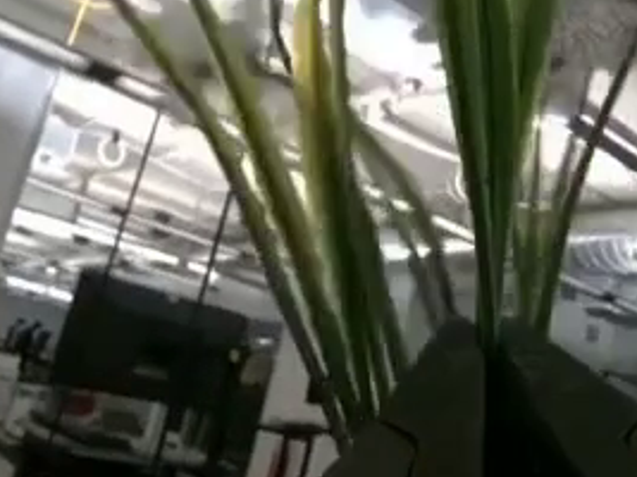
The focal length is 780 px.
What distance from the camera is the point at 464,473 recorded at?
0.211 feet

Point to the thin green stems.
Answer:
(475,58)

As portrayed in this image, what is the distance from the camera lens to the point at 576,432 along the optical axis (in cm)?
7.0

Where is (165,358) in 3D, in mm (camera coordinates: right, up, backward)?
(-509, -408, -2719)

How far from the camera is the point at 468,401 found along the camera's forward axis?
7.8cm

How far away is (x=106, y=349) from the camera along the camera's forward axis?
268.4 centimetres

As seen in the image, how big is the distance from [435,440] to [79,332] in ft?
8.995

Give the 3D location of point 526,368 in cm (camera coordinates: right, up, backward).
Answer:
(2.4, -1.5, -8.6)

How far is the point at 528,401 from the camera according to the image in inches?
3.10

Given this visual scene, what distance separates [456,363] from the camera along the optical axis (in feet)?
0.287

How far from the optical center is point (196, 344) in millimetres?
2743

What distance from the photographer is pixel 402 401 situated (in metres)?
0.079

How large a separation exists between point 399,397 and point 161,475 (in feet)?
9.138
